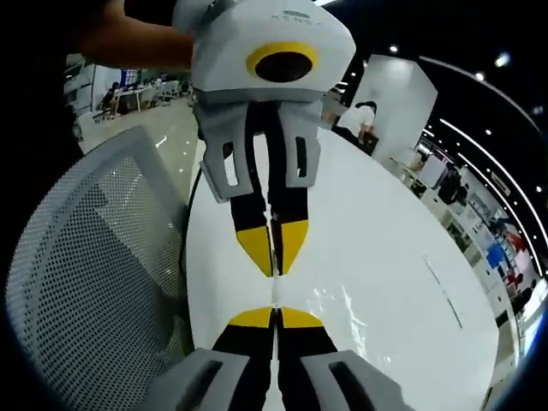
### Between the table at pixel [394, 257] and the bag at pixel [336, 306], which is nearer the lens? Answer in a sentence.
The nearer one is the bag.

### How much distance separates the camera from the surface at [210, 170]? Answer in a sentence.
The surface at [210, 170] sits about 11.9 cm away.

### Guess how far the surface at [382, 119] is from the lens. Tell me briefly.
Estimated at 217.2 cm.

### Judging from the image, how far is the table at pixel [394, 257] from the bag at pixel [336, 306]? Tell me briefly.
Around 23.9 cm.

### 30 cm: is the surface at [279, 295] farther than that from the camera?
no

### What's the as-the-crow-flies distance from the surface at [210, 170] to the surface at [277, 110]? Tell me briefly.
approx 6.4 cm

